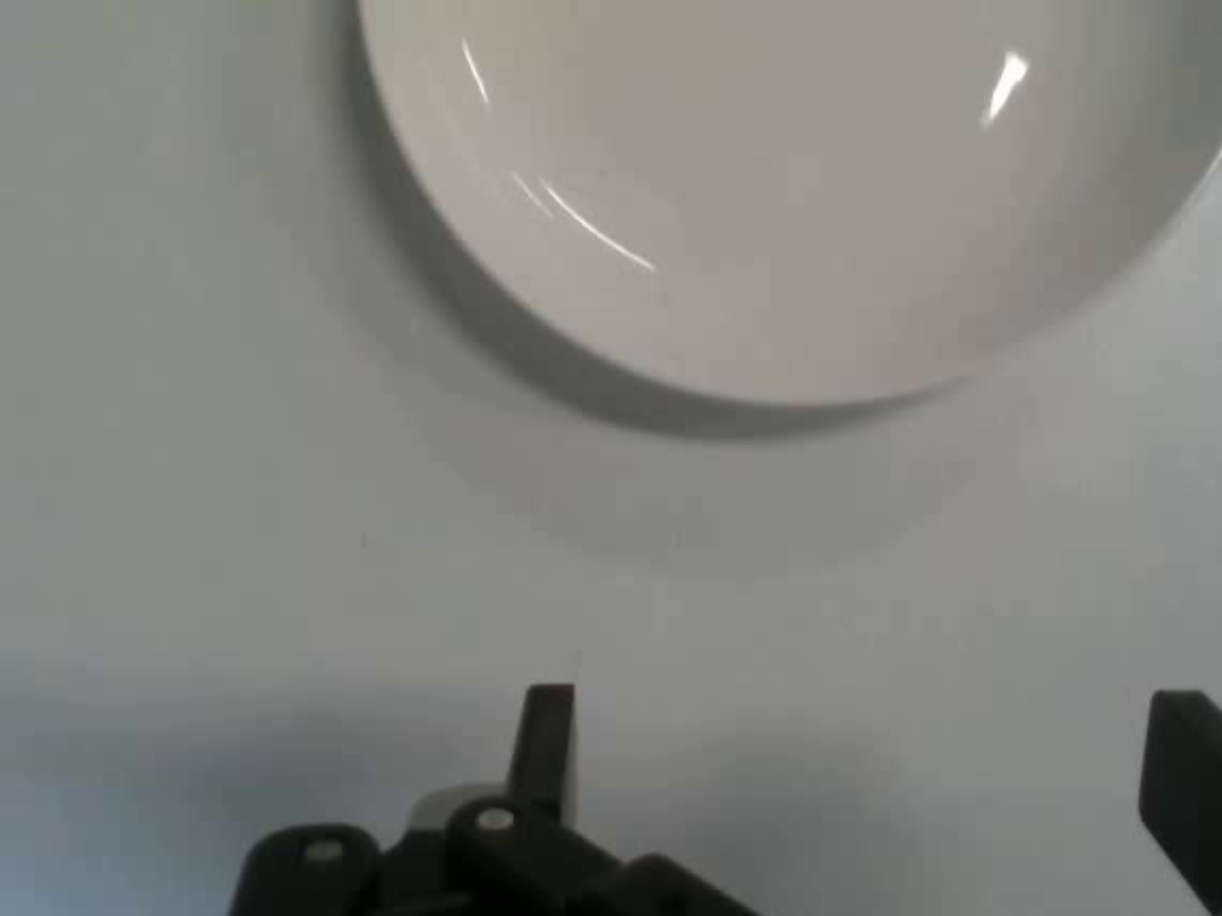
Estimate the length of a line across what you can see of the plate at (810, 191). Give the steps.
Physical size ≈ 16.8 cm
Edges: (390, 219), (1173, 219)
Apparent size = 1173 − 390 = 783 px
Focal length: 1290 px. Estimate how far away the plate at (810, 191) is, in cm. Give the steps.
Depth = focal length × physical size ÷ apparent size = 1290 × 16.8 ÷ 783 = 27.7 cm
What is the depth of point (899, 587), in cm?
29.2
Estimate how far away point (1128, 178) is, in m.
0.272
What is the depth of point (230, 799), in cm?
30.3
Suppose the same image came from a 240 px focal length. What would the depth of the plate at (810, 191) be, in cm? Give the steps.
Depth = focal length × physical size ÷ apparent size = 240 × 16.8 ÷ 783 = 5.1 cm
